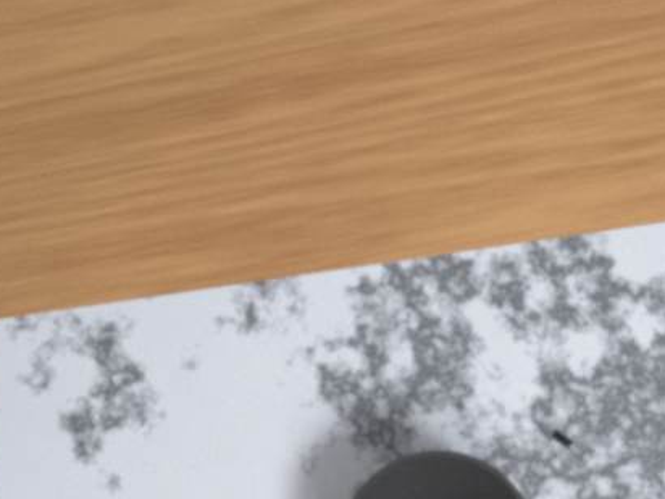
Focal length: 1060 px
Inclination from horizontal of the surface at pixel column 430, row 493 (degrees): 58
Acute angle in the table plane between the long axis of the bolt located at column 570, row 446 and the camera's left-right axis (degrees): 36
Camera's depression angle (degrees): 76
